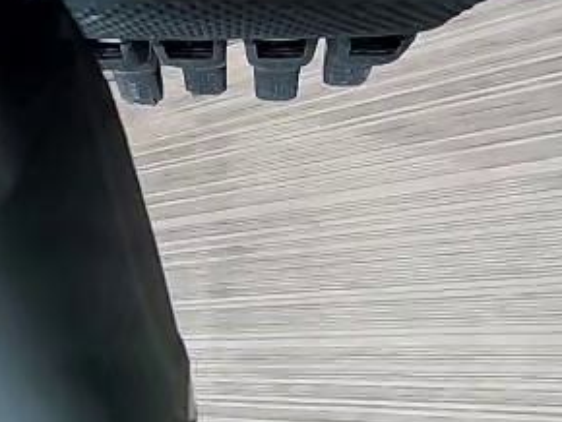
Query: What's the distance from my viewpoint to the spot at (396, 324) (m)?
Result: Roughly 0.653 meters.
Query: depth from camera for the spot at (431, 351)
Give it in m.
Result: It's 0.631 meters away.
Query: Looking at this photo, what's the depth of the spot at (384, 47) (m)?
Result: That's 0.114 meters.
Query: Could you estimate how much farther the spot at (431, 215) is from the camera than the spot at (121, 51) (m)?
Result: The spot at (431, 215) is farther by 0.552 meters.
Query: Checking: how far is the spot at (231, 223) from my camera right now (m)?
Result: It's about 0.771 meters away.
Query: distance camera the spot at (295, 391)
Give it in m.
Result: I'd estimate 0.695 meters.
